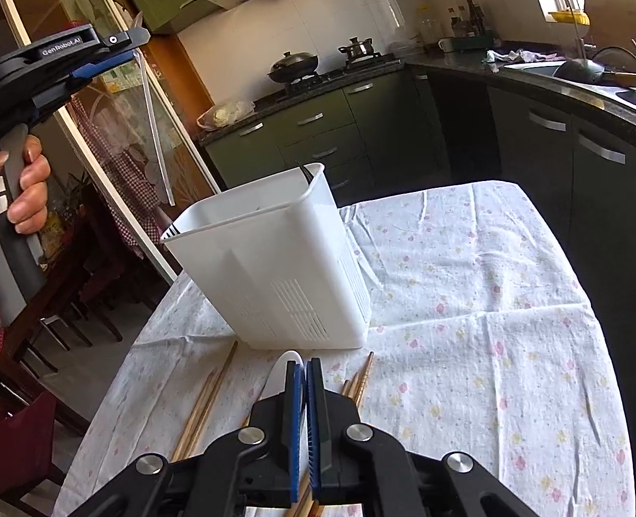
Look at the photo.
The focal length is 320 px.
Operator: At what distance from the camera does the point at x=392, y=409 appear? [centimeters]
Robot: About 22.7 cm.
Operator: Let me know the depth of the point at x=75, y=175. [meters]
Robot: About 2.139 m.
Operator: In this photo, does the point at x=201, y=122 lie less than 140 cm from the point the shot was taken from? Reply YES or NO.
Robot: NO.
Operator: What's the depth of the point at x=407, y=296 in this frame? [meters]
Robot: About 0.316 m.
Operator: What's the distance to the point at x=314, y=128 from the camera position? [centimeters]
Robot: About 174.4 cm.
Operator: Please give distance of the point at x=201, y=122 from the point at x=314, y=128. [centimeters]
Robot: About 69.2 cm.
